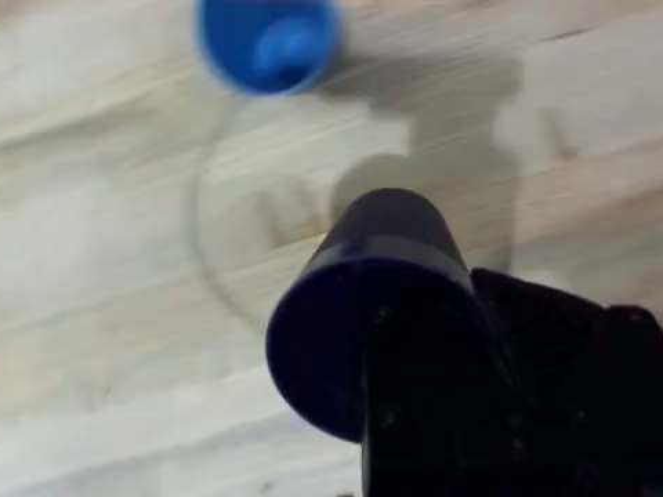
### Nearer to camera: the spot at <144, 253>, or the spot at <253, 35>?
The spot at <253, 35>, it seems.

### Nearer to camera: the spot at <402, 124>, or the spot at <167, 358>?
The spot at <402, 124>, it seems.

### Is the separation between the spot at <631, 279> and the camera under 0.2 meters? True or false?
false

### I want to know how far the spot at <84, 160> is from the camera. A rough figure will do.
It's 0.39 meters away.

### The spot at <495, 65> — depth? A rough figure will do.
I'd say 0.35 meters.

